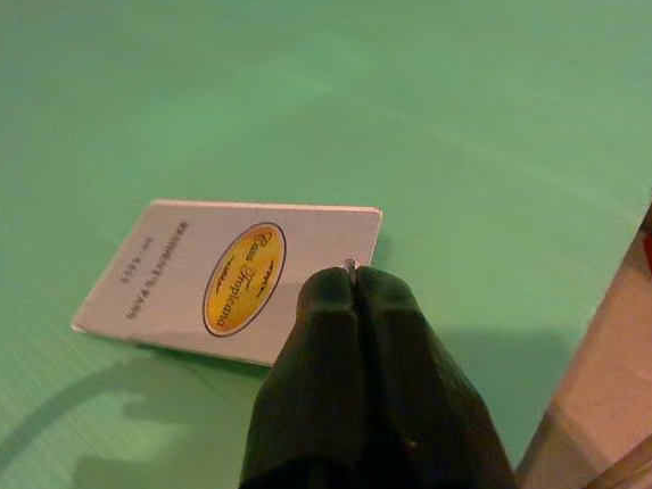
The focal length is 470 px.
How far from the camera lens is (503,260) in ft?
0.42

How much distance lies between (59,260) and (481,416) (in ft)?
0.44

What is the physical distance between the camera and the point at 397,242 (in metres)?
0.14

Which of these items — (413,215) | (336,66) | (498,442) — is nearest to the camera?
(498,442)

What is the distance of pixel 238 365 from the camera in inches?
4.68

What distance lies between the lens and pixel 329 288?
0.330 feet

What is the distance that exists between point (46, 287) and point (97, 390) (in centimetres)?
4.1

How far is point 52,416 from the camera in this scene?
0.12m

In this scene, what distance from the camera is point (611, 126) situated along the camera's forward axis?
0.15 m

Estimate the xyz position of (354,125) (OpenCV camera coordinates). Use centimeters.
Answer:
(1.0, -4.2, 16.6)

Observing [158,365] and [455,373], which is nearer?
[455,373]

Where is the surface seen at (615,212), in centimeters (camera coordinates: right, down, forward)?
(8.4, -0.9, 13.6)

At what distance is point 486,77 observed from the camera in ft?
0.56

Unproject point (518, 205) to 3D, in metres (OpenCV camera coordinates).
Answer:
(0.058, -0.012, 0.140)

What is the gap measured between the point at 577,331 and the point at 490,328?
0.02 metres

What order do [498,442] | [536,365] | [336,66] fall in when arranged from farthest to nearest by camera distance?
[336,66]
[536,365]
[498,442]

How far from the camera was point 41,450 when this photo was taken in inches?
4.39

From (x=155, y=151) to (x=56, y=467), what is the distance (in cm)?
10.5

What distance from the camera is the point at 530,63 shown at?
17.4cm

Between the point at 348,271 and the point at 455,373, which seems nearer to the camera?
the point at 455,373

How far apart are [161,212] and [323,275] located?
6.7 centimetres

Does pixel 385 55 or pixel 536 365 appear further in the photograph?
pixel 385 55
